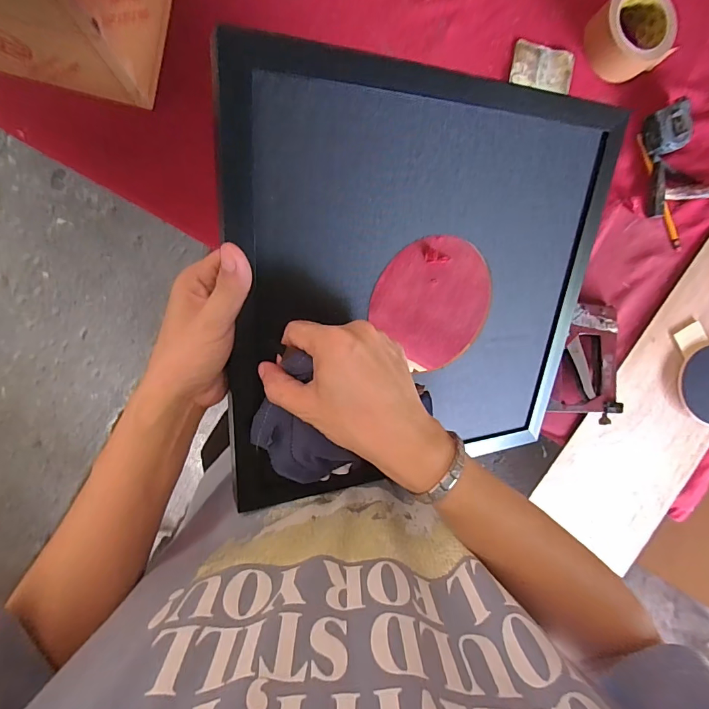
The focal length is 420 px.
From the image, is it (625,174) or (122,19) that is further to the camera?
(625,174)

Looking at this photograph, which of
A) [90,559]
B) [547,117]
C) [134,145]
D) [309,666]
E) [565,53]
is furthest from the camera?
[134,145]

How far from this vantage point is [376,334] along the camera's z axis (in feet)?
0.947

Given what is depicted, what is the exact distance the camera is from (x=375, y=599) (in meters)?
0.258

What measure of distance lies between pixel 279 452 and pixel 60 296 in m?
1.227

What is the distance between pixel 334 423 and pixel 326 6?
59.5 centimetres

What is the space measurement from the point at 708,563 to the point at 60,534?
1621mm

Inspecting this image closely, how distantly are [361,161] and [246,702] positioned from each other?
0.321 m

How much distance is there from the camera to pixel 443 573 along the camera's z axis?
0.988 feet

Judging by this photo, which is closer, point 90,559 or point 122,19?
point 90,559

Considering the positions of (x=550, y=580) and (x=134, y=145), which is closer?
(x=550, y=580)

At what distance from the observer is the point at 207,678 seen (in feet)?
0.685

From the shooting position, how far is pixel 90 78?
470 millimetres

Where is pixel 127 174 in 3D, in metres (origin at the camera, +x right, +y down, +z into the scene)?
(-0.356, -0.282, 0.657)

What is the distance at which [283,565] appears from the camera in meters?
0.291

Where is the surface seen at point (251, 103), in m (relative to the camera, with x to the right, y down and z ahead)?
(-0.061, -0.150, 0.251)

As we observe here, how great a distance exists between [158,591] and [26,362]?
124.0 cm

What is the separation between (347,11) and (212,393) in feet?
1.851

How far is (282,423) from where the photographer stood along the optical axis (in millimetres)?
314

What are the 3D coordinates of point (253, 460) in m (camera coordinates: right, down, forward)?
(-0.083, 0.087, 0.343)

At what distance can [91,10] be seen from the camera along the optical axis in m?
0.385

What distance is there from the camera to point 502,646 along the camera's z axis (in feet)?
0.792

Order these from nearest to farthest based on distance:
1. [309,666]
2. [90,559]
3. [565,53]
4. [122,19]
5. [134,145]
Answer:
1. [309,666]
2. [90,559]
3. [122,19]
4. [565,53]
5. [134,145]
